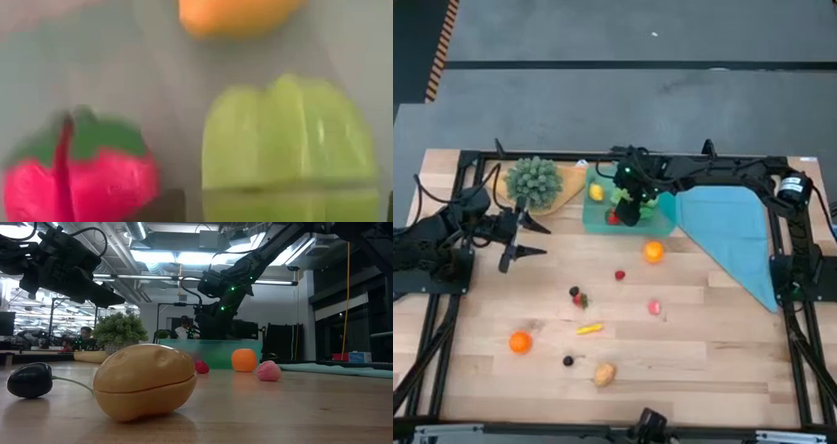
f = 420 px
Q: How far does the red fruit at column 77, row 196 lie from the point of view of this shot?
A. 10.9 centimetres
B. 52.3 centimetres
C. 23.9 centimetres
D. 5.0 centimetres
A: A.
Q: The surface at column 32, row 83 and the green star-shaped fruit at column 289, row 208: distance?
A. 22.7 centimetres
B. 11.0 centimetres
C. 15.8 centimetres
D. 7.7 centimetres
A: B.
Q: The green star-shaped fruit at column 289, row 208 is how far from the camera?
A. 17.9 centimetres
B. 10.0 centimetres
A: B.
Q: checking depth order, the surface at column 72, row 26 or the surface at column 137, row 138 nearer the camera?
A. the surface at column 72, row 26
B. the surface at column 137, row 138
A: B.
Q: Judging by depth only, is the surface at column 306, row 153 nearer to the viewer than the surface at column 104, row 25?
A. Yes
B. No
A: A.
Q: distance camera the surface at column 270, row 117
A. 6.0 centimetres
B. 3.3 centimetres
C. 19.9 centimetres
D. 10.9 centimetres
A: D.
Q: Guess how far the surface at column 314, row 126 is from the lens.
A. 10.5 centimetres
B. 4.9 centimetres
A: A.
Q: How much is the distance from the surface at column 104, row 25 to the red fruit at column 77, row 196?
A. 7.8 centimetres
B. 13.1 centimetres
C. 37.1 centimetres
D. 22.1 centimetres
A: A.
